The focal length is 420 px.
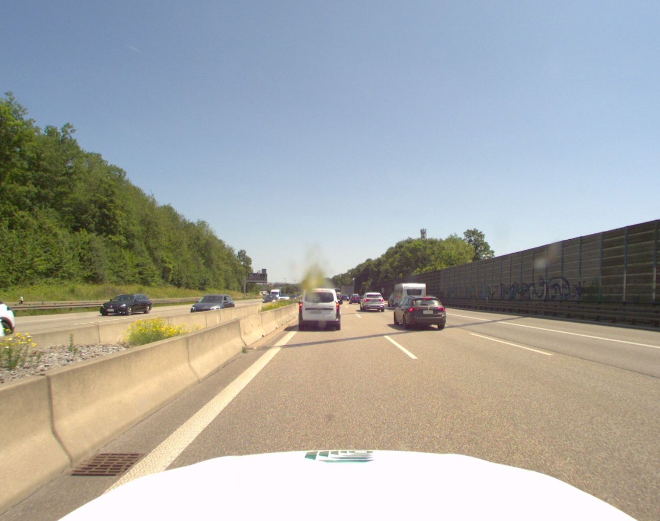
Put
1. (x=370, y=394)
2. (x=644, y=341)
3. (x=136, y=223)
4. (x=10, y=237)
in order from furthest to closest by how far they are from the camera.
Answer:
(x=136, y=223), (x=10, y=237), (x=644, y=341), (x=370, y=394)

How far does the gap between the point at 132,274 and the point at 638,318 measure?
59857 millimetres

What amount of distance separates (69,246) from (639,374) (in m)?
53.9

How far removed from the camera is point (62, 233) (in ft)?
157

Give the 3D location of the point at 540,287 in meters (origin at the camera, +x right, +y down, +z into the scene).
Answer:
(15.43, 2.06, 30.48)

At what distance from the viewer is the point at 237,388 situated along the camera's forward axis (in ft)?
21.8

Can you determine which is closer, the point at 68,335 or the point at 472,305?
the point at 68,335

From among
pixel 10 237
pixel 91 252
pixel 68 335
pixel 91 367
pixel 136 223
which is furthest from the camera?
pixel 136 223

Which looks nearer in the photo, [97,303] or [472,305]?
[97,303]

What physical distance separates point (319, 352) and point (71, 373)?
24.2 feet

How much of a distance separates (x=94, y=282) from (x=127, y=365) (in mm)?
51413

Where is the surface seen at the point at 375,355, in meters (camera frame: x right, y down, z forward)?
(1.13, 2.35, 10.30)

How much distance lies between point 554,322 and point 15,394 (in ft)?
76.6

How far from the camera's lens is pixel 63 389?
3.83 meters

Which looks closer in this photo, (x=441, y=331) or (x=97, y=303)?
(x=441, y=331)

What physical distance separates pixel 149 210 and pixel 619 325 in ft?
242

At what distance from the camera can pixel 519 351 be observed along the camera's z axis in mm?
10697

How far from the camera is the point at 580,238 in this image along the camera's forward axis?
2596 cm

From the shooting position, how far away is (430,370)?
8.11 metres

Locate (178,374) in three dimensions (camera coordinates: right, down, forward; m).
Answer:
(-2.38, 1.78, 6.48)

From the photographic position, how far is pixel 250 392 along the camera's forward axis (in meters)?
6.47

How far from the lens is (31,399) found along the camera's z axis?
3435mm

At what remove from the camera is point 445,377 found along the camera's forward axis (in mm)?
7379
